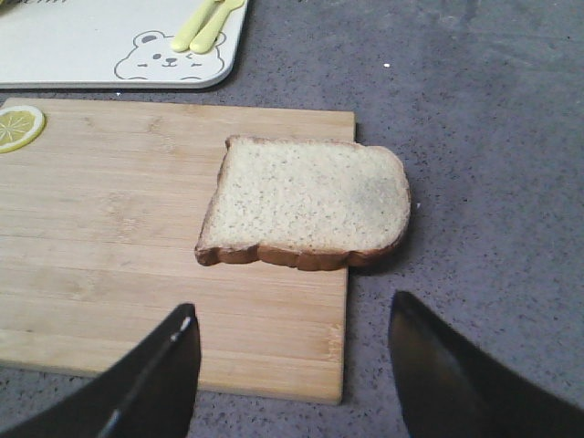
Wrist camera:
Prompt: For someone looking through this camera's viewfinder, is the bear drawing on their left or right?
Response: Left

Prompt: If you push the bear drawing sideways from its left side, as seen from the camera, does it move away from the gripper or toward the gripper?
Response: Toward the gripper

